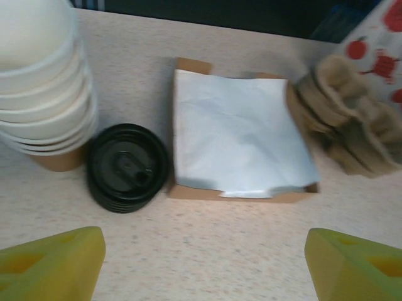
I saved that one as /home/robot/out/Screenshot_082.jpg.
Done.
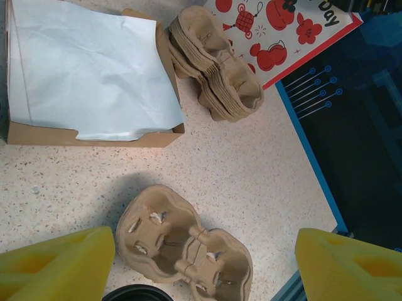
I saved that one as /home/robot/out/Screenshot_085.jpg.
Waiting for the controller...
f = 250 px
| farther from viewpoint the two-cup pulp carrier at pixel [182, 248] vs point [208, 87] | point [208, 87] |
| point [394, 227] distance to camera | 0.625 m |
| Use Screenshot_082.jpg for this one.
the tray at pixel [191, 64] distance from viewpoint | 0.390 m |
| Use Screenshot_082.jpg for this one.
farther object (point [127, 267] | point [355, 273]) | point [127, 267] |
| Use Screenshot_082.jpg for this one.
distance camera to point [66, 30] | 0.156 m |
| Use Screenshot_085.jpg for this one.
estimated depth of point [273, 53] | 0.458 m |
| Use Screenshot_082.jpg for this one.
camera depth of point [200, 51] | 0.478 m |
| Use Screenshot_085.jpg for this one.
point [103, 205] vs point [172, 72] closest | point [103, 205] |
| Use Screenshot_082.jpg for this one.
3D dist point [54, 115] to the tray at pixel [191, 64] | 0.253 m |
